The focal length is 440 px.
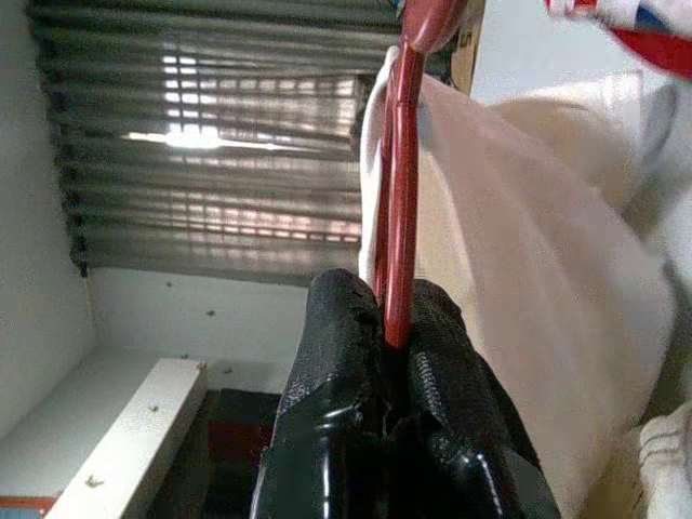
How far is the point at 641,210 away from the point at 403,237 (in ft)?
0.708

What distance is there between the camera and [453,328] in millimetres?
71

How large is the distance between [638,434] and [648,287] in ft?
0.220

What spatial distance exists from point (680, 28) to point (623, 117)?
0.281 feet

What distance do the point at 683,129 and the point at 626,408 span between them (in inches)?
5.24

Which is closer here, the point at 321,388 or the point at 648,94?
the point at 321,388

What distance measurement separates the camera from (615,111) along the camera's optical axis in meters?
0.235

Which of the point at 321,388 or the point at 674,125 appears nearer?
the point at 321,388

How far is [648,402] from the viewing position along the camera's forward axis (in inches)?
8.30

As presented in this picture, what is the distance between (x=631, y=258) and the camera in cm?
21.1

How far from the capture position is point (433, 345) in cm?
6.6

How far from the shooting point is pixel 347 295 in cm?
7.5

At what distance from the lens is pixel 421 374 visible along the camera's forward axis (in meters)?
0.062

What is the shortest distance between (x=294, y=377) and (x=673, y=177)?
225mm

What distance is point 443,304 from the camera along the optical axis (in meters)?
0.078

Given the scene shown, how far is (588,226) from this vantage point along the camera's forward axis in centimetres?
21.4

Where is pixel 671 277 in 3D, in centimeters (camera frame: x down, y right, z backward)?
(0.9, 15.2, -20.2)

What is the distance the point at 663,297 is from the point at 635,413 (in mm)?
55

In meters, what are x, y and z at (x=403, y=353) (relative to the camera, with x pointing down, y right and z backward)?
(0.015, 0.009, -0.068)

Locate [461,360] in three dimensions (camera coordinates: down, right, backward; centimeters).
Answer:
(1.5, 1.7, -6.5)
